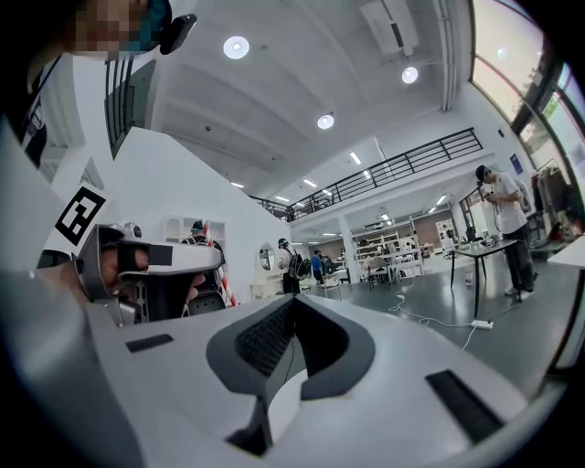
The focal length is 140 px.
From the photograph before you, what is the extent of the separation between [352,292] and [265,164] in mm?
6845

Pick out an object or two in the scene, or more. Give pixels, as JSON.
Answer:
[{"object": "straw", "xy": [220, 273]}]

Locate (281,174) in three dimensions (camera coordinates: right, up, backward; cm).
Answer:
(-73.3, 294.7, -688.7)

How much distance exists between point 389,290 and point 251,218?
354.9 centimetres

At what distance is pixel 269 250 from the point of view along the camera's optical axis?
122.18 inches

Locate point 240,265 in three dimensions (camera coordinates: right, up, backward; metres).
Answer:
(-1.007, -0.653, -2.419)

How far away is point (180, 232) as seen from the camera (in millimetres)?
1650

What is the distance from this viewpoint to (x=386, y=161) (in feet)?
11.829

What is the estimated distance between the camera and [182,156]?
1.912 metres

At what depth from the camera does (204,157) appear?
17.848 ft

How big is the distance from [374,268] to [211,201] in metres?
4.007

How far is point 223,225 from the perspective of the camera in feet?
7.589

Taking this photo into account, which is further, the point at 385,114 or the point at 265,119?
the point at 265,119

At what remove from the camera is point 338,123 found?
443.5 centimetres

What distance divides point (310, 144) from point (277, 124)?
1.647m

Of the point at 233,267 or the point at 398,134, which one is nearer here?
the point at 233,267

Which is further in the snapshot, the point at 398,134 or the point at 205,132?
the point at 205,132

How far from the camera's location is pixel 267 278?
2694mm
